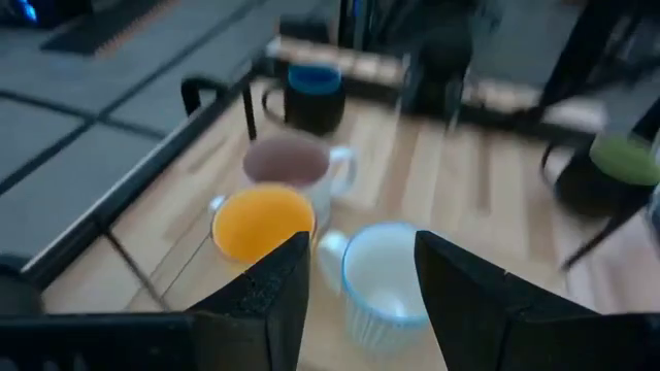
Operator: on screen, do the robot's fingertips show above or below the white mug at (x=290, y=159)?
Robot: below
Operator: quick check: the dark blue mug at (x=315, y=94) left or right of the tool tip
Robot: left
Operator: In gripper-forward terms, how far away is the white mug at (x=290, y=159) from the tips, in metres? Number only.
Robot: 0.280
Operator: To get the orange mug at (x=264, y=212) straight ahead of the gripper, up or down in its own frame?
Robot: down
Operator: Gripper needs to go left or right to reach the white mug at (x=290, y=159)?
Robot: left
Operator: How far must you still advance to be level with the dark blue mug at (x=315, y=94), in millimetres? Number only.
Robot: 425
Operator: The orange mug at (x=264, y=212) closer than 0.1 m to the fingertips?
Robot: no
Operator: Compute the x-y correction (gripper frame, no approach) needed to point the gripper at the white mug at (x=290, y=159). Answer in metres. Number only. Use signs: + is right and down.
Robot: -0.061, 0.045
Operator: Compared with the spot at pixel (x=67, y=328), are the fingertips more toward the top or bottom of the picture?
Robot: top
